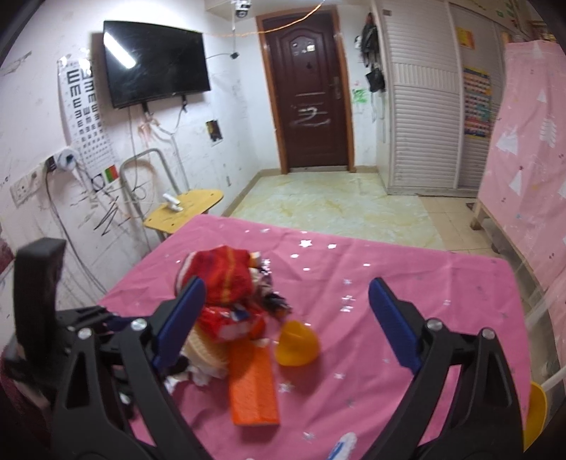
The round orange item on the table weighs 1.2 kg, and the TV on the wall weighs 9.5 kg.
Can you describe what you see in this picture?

A room with a table covered in a pink cloth holding a small pile of red and orange items, with dark gripper jaws in front, a TV on the left wall and a closed door at the back.

Please estimate how far the surface at 369,222 lies from the dark door at 308,96. I need it in feet.

Going straight from the surface at 369,222 to the dark door at 308,96 covers 5.2ft.

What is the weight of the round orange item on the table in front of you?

The round orange item weighs 1.2 kg.

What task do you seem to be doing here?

I seem to be reaching towards the items on the table, perhaps to pick one up, though the exact task isn't clear.

does the point at 184,208 sit closer to the lens than the surface at 369,222 does
Return a boolean.

true

Can you see whether the surface at 197,231 or the dark door at 308,96 is farther from the camera?

When the surface at 197,231 and the dark door at 308,96 are compared by camera distance, the farther is the dark door at 308,96.

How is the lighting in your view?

The room is brightly lit, with the white walls looking quite bright.

depth from camera for the surface at 340,117
I need it in feet.

The surface at 340,117 is at a depth of 7.3ft.

